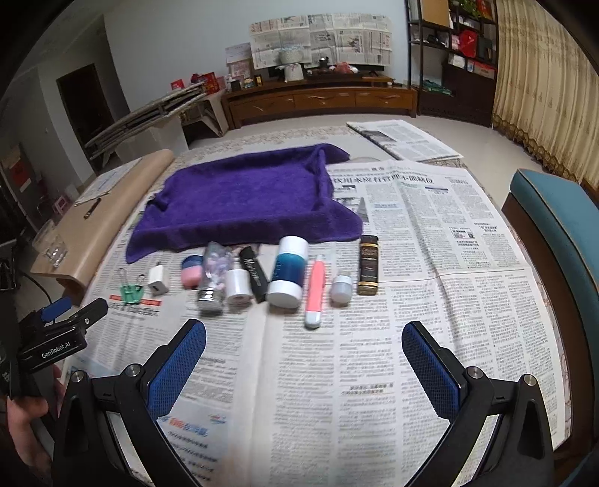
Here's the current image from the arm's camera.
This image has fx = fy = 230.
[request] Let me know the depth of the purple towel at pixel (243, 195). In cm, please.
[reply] 38.3 cm
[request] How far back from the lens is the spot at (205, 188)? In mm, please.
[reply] 424 mm
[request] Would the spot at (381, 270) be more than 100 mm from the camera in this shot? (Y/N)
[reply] Y
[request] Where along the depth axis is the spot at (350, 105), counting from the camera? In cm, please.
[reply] 175.4 cm
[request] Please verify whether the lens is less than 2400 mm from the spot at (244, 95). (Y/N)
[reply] Y
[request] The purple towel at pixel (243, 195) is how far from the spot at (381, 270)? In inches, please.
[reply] 10.3 in
